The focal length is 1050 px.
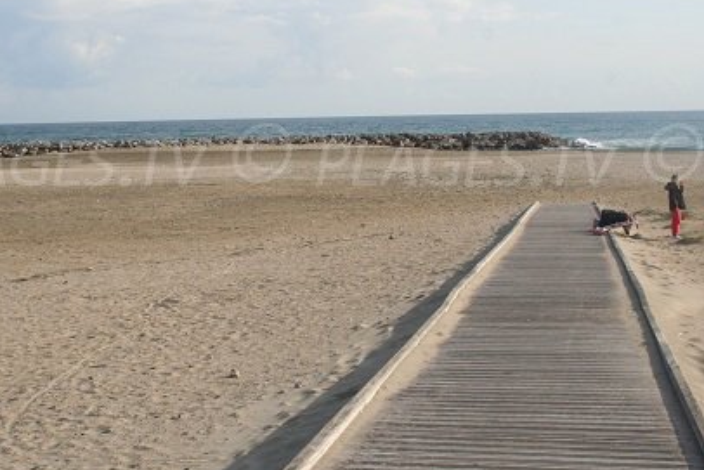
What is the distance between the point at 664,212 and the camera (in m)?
22.2

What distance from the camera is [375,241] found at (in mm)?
17844

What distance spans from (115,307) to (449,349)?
516cm

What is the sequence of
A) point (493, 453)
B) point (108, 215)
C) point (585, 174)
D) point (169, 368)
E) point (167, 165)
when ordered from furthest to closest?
point (167, 165), point (585, 174), point (108, 215), point (169, 368), point (493, 453)

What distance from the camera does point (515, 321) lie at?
978 centimetres

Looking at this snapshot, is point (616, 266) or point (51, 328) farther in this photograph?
point (616, 266)

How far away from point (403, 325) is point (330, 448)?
4.60 m

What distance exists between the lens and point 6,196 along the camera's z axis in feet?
90.0

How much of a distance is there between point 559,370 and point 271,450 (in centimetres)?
234

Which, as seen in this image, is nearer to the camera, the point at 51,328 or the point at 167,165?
the point at 51,328

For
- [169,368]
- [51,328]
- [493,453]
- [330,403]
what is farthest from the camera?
[51,328]

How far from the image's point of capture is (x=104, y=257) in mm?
16874

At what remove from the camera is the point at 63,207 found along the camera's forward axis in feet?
81.8

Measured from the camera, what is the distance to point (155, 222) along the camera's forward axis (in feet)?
71.4

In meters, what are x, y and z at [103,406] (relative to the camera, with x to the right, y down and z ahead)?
(-1.93, 1.33, 8.13)

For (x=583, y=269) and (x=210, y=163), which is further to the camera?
(x=210, y=163)

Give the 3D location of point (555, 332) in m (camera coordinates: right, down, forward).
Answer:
(1.77, 0.84, 9.26)

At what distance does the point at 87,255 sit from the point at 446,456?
40.2 feet

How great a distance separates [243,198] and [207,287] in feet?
42.3

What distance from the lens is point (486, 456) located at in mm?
5883

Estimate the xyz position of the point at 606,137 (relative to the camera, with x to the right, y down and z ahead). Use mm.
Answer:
(19187, -7355, 79992)

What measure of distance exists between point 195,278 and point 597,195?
1496 centimetres

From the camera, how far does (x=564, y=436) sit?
20.5 ft
